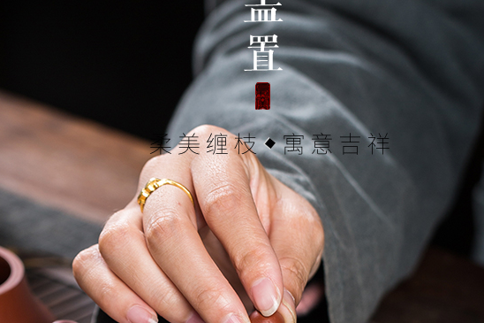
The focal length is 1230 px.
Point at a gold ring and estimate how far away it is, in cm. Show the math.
Location: (157, 186)
Edge pixels: (139, 193), (185, 188)
Size in pixels = sqrt((185 - 139)^2 + (193 - 188)^2) = 46 px
Actual size ≈ 2.0 cm
Depth = focal length * actual size / size in pixels = 1230 * 2.0 / 46 = 53.5 cm
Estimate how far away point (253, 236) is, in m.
0.501
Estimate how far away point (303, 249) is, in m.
0.540
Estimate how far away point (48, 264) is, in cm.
69.4
